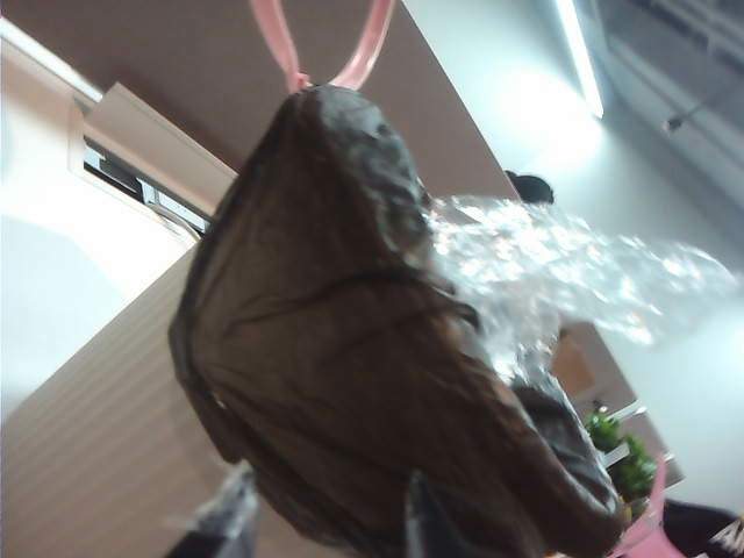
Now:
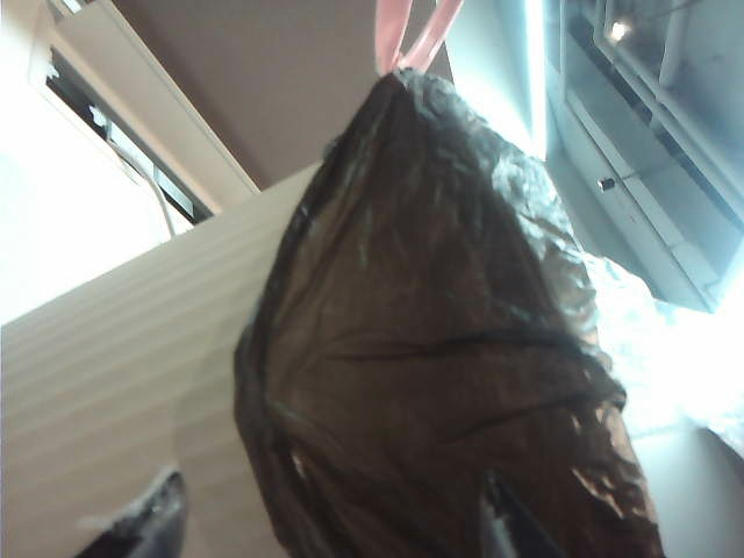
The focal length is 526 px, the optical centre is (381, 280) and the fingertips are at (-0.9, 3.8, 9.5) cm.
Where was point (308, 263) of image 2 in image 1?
[220, 257]
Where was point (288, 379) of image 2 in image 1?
[210, 344]
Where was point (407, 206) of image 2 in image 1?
[283, 198]
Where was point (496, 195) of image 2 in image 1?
[347, 174]
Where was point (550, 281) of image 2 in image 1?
[387, 230]
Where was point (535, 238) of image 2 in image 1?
[373, 200]
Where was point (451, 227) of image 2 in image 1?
[314, 205]
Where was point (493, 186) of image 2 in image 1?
[345, 167]
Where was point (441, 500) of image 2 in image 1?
[329, 410]
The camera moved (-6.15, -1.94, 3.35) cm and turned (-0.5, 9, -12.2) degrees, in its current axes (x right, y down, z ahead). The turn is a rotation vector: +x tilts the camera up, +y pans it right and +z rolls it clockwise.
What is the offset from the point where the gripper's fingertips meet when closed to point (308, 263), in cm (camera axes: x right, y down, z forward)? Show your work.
Same point in image 1: (220, 257)
Lens distortion: small
Corrected for the turn = (220, 257) rotated by (0.5, -9, 12.2) degrees = (135, 206)
Disparity in x = 135 - 308 = -173 px
Pixels from centre = 135 - 381 = -246 px
Depth = (focal length * move right - pixels from centre * move ahead) / disparity = (526 * (-6.15) - (-246) * 3.35) / (-173) = (-3234.9 - (-824.1)) / (-173) = -2410.8 / (-173) = 13.9 cm
Right of the camera = (x - centre x) * depth / focal length = (308 - 381) * 13.9 / 526 = -1.9 cm
Down from the camera = (y - centre y) * depth / focal length = (263 - 280) * 13.9 / 526 = -0.4 cm
From the fingertips = (right, down, depth) - fingertips = (-1.9, -0.4, 13.9) - (-0.9, 3.8, 9.5) = (-1.0, -4.2, 4.4) cm
Between the fingers? no
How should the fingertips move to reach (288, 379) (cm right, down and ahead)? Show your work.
Same point in image 1: (210, 344)
Lens distortion: small
Corrected for the turn = (210, 344) rotated by (0.5, -9, 12.2) degrees = (103, 294)
Disparity in x = 103 - 288 = -185 px
Pixels from centre = 103 - 381 = -278 px
Depth = (focal length * move right - pixels from centre * move ahead) / disparity = (526 * (-6.15) - (-278) * 3.35) / (-185) = (-3234.9 - (-931.3)) / (-185) = -2303.6 / (-185) = 12.5 cm
Right of the camera = (x - centre x) * depth / focal length = (288 - 381) * 12.5 / 526 = -2.2 cm
Down from the camera = (y - centre y) * depth / focal length = (379 - 280) * 12.5 / 526 = 2.4 cm
From the fingertips = (right, down, depth) - fingertips = (-2.2, 2.4, 12.5) - (-0.9, 3.8, 9.5) = (-1.3, -1.4, 3.0) cm
Between the fingers? no
